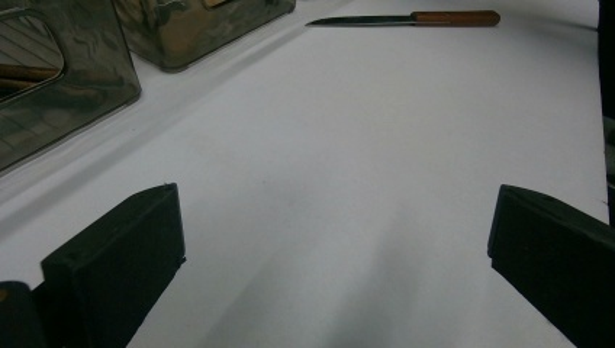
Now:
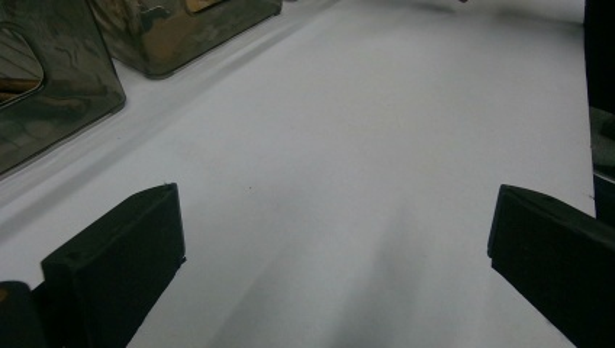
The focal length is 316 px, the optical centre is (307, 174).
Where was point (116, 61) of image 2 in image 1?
[133, 53]
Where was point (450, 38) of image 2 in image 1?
[462, 40]
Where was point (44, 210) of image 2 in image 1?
[60, 198]
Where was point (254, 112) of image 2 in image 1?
[267, 108]
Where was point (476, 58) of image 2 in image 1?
[488, 61]
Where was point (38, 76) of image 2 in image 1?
[56, 65]
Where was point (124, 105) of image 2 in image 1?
[139, 96]
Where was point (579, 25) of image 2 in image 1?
[593, 30]
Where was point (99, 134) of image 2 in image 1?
[114, 124]
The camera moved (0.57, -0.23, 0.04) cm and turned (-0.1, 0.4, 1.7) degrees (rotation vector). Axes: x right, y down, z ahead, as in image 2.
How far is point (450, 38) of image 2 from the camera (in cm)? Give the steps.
Same point in image 1: (462, 40)
Lens distortion: small
With the camera's turn undone = (462, 40) rotated by (0.1, -0.4, -1.7) degrees = (455, 35)
Shift in x = 455 - 450 = 5 px, too small to triangulate
Depth by eye ≈ 30.2 cm
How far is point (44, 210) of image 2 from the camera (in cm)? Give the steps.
Same point in image 1: (60, 198)
Lens distortion: small
With the camera's turn undone = (60, 198) rotated by (0.1, -0.4, -1.7) degrees = (57, 205)
Shift in x = 57 - 44 = 13 px
Pixels from centre = 57 - 307 = -250 px
Depth = (focal length · move right - pixels from centre · move ahead) / shift = (316 · 0.57 - (-250) · 0.04) / 13 = (180.12 - (-10)) / 13 = 190.12 / 13 = 14.6 cm
